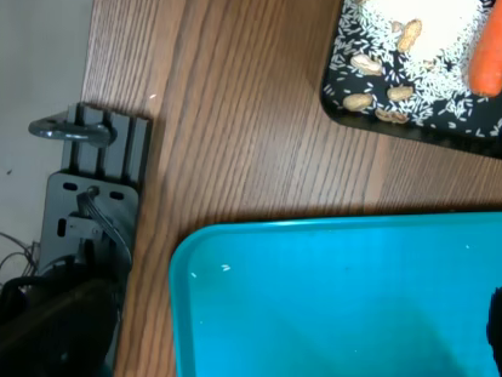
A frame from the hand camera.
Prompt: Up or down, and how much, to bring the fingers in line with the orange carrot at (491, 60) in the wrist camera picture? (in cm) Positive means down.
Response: -0.9

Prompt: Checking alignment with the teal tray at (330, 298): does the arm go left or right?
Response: right

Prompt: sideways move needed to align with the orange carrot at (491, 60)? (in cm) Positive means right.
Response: +14.9

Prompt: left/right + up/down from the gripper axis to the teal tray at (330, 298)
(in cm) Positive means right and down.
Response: +2.6, +21.1

